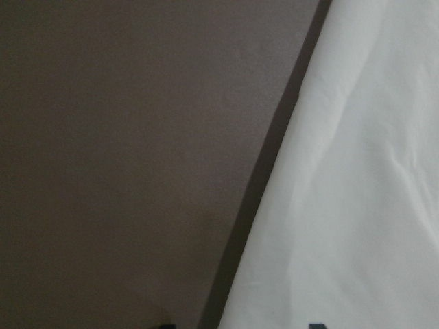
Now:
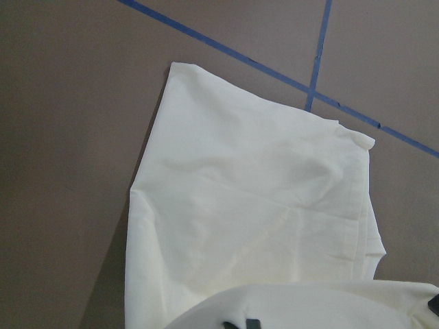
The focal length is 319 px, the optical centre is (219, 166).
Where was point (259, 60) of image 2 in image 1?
out of view
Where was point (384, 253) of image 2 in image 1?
out of view
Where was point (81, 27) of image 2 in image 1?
out of view
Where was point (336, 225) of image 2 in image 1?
out of view
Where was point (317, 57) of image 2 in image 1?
out of view
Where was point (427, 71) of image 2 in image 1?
out of view
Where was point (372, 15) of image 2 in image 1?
out of view
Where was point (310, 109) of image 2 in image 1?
out of view
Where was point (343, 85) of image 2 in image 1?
out of view
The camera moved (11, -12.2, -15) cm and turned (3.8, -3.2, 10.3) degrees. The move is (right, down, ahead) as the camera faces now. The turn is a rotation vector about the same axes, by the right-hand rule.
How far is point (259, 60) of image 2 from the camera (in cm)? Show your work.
Same point in image 1: out of view, so can't triangulate
Depth by eye ~ 43.0 cm
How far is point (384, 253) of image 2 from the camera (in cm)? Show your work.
Same point in image 1: out of view, so can't triangulate
Depth by eye ~ 42.9 cm
